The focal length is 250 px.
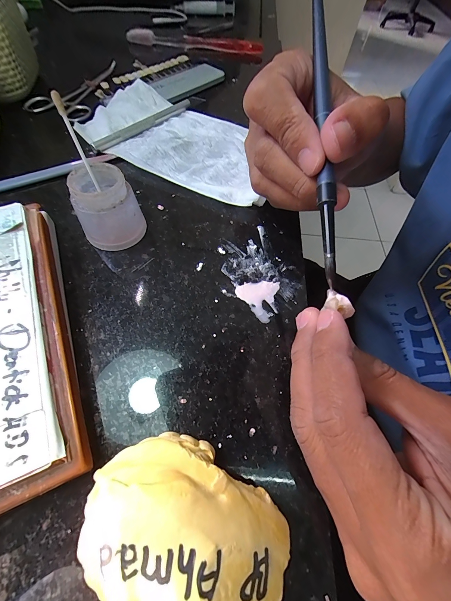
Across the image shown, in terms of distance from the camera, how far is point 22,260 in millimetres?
130

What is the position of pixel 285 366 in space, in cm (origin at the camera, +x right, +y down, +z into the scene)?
(3.2, 3.5, 13.4)

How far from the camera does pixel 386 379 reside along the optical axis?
10.2cm

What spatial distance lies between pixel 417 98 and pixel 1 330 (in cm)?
41.3

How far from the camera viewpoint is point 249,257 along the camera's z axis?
6.72 inches

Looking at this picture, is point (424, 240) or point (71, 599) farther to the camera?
point (424, 240)

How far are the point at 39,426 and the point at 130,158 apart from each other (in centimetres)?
19.9

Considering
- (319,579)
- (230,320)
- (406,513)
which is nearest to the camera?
(406,513)

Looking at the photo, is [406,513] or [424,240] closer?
[406,513]

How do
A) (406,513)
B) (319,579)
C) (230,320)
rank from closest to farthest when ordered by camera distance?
(406,513), (319,579), (230,320)

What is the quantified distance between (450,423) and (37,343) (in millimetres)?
169

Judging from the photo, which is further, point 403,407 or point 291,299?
point 291,299

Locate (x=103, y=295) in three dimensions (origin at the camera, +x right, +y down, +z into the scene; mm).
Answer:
(-73, -3, 150)

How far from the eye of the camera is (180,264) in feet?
0.540

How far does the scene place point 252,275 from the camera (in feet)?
0.535

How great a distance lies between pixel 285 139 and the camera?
119 millimetres

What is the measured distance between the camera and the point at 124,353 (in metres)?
0.133

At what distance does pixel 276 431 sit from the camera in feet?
0.388

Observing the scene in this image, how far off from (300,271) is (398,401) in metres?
0.092

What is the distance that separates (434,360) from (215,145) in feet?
0.897

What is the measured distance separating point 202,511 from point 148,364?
0.071 metres

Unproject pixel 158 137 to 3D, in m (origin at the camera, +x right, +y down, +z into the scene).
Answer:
(-0.061, -0.149, 0.228)

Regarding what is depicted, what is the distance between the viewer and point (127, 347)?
135mm
